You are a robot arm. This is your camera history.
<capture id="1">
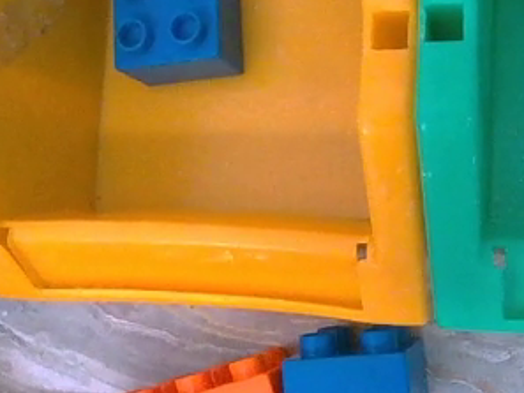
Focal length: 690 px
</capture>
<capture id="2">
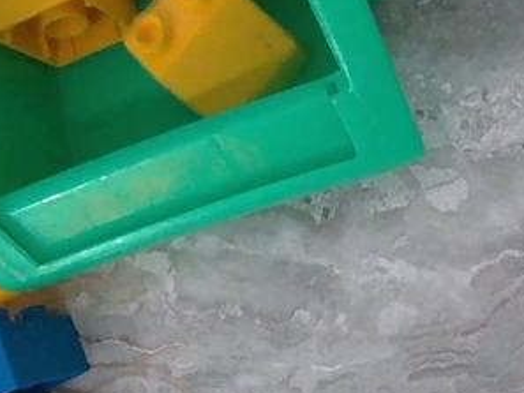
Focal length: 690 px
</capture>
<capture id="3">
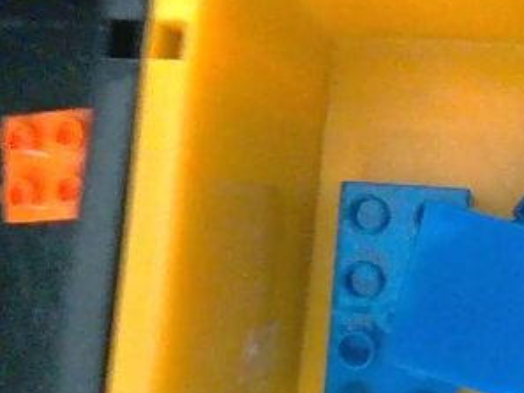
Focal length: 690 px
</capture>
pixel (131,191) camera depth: 125 mm
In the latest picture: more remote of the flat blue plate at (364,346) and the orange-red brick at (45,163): The orange-red brick
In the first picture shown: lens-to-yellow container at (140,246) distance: 173 mm
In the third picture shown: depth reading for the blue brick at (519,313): 124 mm
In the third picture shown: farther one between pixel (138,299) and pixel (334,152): Pixel (334,152)
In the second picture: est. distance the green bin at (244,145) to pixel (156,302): 75 mm
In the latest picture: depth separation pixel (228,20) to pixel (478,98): 46 mm
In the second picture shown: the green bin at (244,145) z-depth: 165 mm
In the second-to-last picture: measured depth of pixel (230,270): 209 mm
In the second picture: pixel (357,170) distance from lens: 163 mm
